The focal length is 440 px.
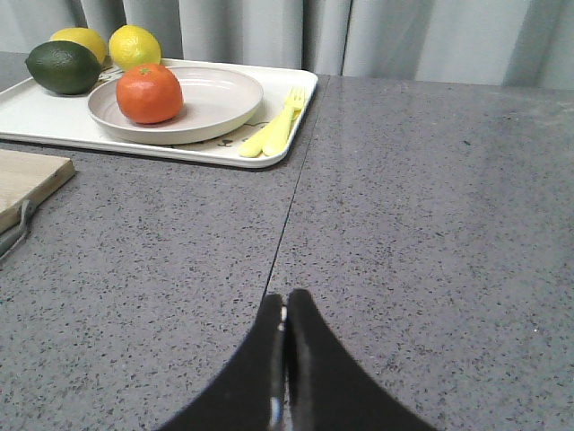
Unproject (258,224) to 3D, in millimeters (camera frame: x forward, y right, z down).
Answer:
(365, -21, 16)

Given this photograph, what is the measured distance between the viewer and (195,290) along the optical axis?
1.000 ft

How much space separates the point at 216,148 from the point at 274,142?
0.06m

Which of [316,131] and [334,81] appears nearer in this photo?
[316,131]

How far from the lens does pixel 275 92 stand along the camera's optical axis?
597 millimetres

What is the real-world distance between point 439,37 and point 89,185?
510 mm

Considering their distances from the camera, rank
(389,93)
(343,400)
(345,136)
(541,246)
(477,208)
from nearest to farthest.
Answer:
(343,400), (541,246), (477,208), (345,136), (389,93)

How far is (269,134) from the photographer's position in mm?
482

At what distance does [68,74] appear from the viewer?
0.55 metres

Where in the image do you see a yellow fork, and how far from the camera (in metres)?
(273, 130), 0.482 metres

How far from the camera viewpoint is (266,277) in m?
0.32

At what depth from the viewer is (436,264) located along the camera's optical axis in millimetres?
330

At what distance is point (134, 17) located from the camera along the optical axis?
2.243 ft

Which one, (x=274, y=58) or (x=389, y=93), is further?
(x=274, y=58)

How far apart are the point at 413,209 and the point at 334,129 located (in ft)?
0.55

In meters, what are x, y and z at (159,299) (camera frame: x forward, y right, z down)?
(0.299, -0.084, 0.064)

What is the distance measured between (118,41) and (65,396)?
49.6 centimetres

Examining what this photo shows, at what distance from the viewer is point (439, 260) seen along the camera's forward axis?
13.09 inches
